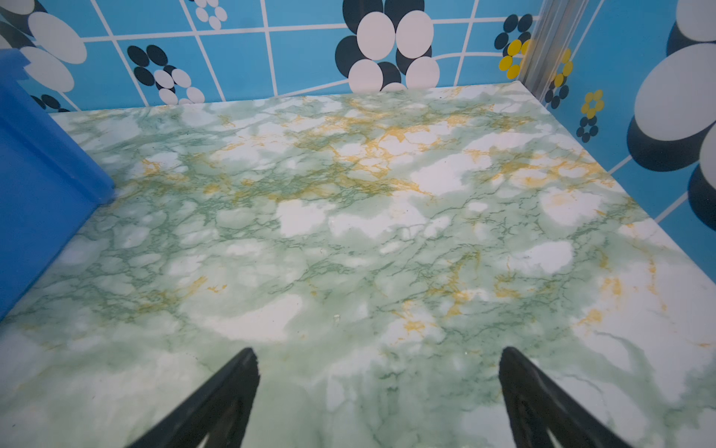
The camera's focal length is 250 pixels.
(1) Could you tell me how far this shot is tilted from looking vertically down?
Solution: 40°
